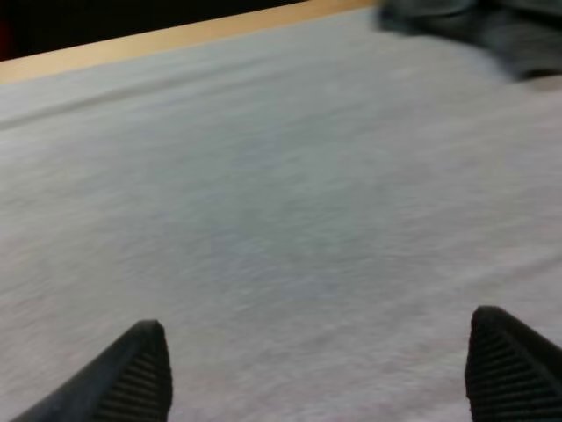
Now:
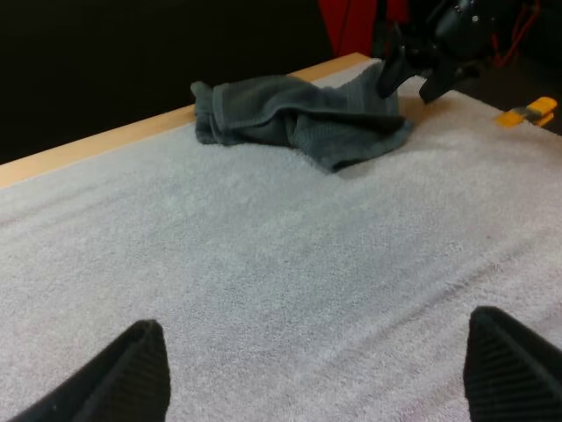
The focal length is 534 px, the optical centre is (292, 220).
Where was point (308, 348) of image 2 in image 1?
[449, 264]
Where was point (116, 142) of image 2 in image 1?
[289, 20]
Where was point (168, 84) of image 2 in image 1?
out of view
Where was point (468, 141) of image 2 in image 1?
out of view
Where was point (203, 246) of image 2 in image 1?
[357, 139]
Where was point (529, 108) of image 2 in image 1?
out of view
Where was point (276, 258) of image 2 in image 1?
[432, 165]
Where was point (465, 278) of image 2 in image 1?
out of view
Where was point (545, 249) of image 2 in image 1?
out of view
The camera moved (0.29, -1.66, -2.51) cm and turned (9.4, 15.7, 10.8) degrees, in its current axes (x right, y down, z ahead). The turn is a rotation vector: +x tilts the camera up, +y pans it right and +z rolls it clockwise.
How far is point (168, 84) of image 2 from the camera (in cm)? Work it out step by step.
In image 1: out of view, so can't triangulate
Depth by eye ~ 112.4 cm
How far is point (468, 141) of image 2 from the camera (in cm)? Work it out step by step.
In image 1: out of view, so can't triangulate
Depth by eye ~ 70.2 cm
